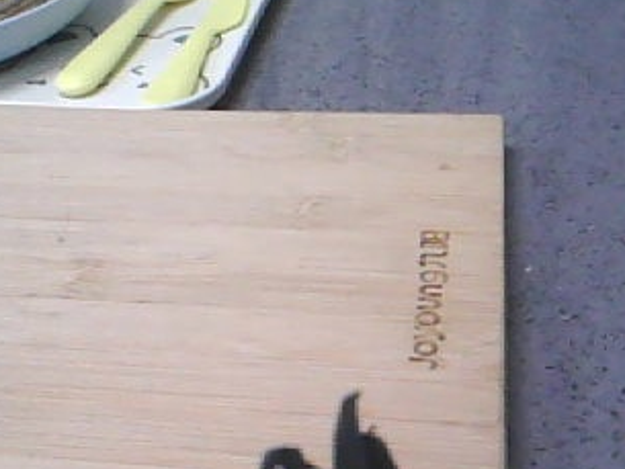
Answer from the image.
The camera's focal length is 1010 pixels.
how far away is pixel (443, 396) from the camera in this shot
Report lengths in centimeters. 29.0 centimeters.
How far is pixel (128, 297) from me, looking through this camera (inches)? 13.2 inches.
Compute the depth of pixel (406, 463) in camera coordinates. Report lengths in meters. 0.271 meters.
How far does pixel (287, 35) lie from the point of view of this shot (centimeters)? 53.5 centimeters.
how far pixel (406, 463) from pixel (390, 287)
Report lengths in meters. 0.075 meters.
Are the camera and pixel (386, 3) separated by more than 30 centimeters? Yes.
